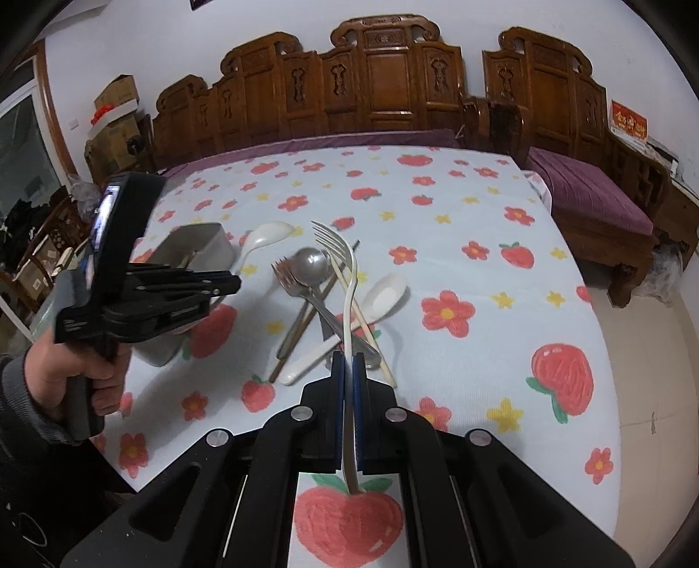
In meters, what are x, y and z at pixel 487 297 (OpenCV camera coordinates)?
(0.149, 0.003, 0.260)

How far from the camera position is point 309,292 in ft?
0.971

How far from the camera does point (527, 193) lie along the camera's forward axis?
39.9 centimetres

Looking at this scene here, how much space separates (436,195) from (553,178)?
559mm

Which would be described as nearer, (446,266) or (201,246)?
(446,266)

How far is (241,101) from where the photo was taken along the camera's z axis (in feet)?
3.827

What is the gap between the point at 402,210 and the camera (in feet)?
1.279

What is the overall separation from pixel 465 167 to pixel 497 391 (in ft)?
1.541

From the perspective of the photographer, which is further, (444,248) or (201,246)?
(201,246)

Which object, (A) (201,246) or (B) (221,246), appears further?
(A) (201,246)

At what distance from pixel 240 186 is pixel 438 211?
45.5 centimetres

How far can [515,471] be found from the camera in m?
0.049

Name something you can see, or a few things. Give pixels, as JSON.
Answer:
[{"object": "grey box", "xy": [197, 249]}, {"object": "white fork", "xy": [348, 309]}]

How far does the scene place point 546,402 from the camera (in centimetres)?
17.3

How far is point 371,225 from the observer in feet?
1.222

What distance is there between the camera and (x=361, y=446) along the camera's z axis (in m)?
0.070

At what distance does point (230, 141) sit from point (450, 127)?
124.0 centimetres

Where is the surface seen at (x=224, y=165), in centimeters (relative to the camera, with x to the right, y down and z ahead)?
(-40.4, -42.2, 74.0)
